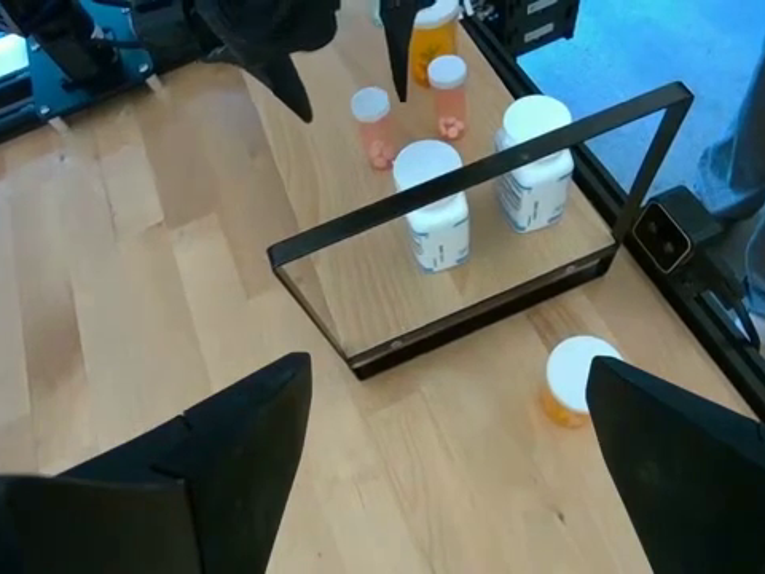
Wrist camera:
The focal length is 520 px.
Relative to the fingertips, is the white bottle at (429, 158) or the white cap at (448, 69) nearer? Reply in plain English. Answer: The white bottle sits closer.
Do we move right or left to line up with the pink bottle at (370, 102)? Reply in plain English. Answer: Hmm, left.
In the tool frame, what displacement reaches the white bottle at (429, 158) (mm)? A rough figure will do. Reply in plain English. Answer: Go 3 mm right, 26 mm up and 208 mm forward.
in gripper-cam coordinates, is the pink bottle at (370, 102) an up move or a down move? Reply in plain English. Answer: Go up.
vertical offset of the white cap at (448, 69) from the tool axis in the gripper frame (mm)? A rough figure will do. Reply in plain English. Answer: For the arm to point straight at the white cap at (448, 69), its up/down shift in the end effector's frame is 79 mm up.
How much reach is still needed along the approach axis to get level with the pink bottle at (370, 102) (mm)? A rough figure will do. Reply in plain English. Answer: Around 277 mm forward.
